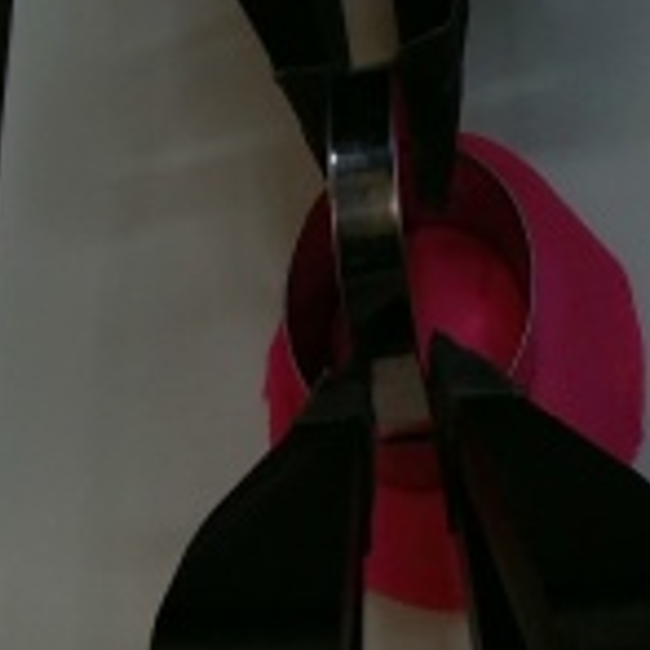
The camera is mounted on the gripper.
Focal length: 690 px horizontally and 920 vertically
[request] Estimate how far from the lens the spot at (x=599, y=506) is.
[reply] 3.4 inches
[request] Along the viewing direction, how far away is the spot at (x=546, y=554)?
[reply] 3.1 inches
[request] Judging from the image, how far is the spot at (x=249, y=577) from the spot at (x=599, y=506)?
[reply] 1.8 inches
